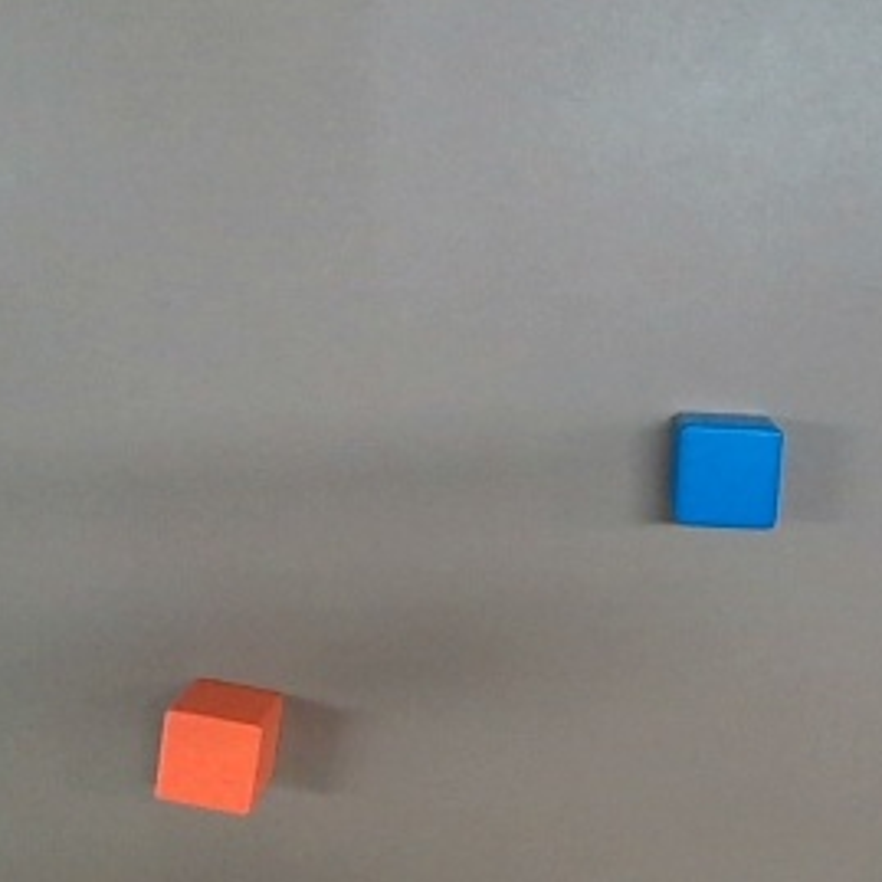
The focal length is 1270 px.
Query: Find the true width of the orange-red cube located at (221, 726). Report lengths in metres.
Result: Approximately 0.057 m
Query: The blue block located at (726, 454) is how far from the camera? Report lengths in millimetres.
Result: Approximately 609 mm
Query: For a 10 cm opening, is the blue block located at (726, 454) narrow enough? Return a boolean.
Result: True
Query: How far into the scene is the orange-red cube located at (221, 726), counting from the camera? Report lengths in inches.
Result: Approximately 25.2 in
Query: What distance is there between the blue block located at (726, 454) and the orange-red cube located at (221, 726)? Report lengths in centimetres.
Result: Approximately 28.8 cm
